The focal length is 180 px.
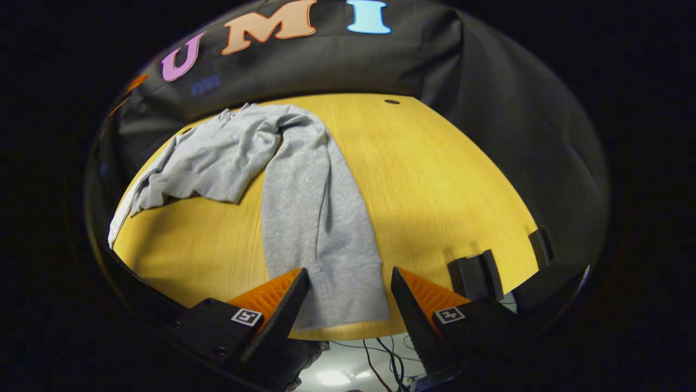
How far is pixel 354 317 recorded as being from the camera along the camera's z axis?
0.371 ft

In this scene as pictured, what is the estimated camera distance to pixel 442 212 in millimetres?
193

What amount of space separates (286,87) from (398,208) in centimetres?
69.5

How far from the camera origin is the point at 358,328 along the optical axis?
10.9cm

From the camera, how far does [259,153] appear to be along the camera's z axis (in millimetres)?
235

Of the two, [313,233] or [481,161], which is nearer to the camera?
[313,233]

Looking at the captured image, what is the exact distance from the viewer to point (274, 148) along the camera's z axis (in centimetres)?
25.1

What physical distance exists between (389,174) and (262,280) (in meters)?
0.21

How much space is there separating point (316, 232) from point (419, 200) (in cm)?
13.2

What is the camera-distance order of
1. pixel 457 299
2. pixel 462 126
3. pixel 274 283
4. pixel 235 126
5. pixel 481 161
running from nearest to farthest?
pixel 457 299, pixel 274 283, pixel 481 161, pixel 235 126, pixel 462 126

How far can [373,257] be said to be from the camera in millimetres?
150

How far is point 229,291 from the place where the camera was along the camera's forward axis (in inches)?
4.64

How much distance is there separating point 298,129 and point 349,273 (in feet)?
0.91

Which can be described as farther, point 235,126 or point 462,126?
point 462,126

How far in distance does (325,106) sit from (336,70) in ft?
0.80

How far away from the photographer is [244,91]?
495mm

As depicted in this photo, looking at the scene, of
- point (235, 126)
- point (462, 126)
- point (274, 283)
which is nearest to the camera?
point (274, 283)

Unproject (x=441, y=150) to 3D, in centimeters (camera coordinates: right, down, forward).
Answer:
(18.1, -11.1, 29.5)

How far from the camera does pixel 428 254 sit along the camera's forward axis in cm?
15.6

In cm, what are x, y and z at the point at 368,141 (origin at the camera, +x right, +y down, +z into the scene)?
(3.7, -12.2, 30.3)

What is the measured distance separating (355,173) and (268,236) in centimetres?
14.4

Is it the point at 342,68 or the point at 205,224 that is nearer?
the point at 205,224

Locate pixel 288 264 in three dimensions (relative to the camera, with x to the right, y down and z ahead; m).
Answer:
(-0.055, 0.067, 0.144)
